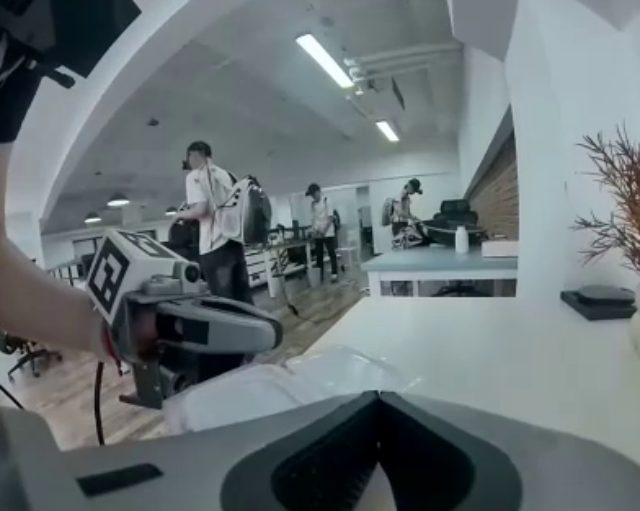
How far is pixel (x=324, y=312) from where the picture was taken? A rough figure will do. It's 278 cm away.
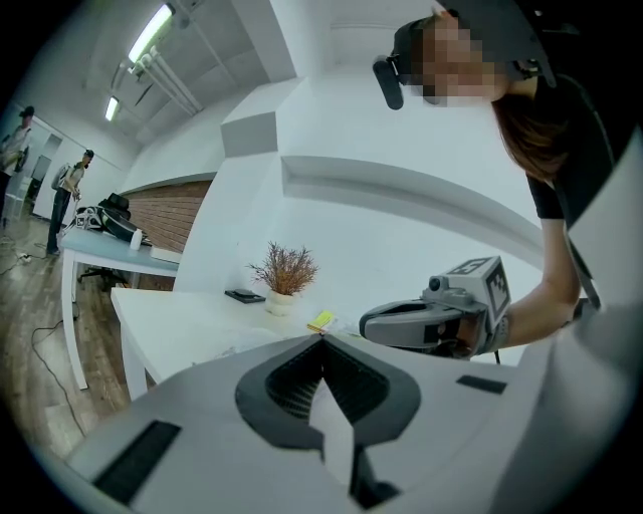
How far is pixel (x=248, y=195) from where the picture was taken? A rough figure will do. It's 63 cm away.
